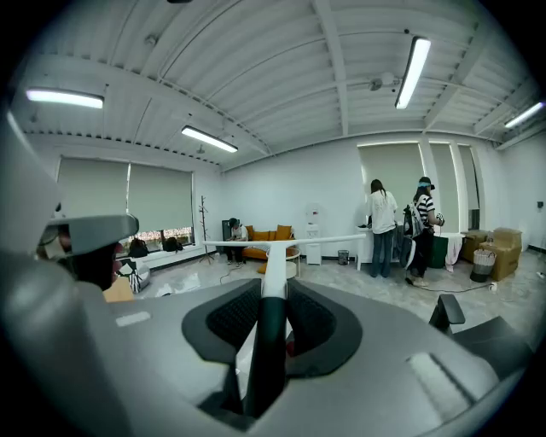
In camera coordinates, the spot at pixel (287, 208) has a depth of 9.6 feet.
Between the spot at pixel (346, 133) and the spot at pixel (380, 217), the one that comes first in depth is the spot at pixel (380, 217).
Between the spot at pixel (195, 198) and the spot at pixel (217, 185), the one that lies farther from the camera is the spot at pixel (217, 185).
